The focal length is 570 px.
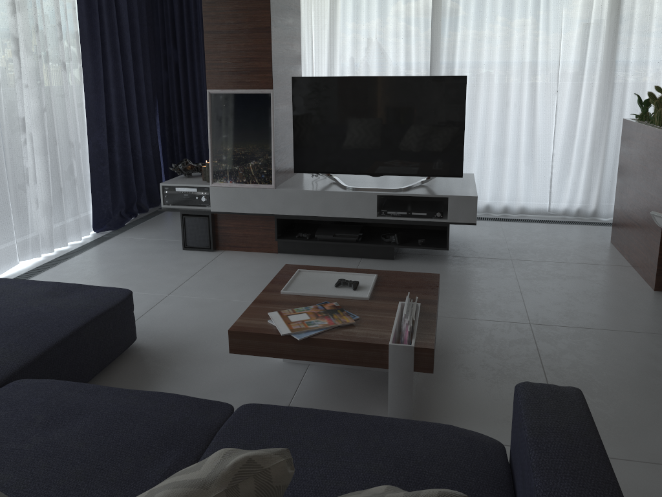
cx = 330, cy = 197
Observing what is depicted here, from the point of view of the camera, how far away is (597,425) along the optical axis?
2186 millimetres

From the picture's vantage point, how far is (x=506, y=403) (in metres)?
2.34

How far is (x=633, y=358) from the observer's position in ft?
8.80

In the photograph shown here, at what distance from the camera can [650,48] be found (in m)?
4.80

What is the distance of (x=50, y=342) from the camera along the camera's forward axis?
7.35ft

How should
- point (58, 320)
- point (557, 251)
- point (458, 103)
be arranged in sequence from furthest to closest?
1. point (557, 251)
2. point (458, 103)
3. point (58, 320)

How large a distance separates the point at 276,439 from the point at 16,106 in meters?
3.27

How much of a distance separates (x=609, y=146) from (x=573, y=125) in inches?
14.9

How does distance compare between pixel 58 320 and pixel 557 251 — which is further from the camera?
pixel 557 251

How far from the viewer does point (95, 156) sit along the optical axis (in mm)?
4778

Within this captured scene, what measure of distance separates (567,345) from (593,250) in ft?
5.58

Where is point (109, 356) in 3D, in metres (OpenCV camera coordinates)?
(-1.01, 0.72, 2.60)

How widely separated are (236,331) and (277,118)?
219cm

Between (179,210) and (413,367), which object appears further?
(179,210)

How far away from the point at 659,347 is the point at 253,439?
2154 millimetres

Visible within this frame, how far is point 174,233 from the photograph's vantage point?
4.81 meters

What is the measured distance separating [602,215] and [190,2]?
4312 millimetres

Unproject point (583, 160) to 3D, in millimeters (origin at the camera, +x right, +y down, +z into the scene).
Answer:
(2244, -326, 5076)

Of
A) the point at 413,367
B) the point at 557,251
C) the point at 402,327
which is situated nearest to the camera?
the point at 413,367

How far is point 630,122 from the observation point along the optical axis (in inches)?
161

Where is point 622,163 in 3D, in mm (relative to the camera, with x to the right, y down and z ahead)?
(2166, -253, 4246)

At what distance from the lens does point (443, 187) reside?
4.09 meters

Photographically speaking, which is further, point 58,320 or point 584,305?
point 584,305
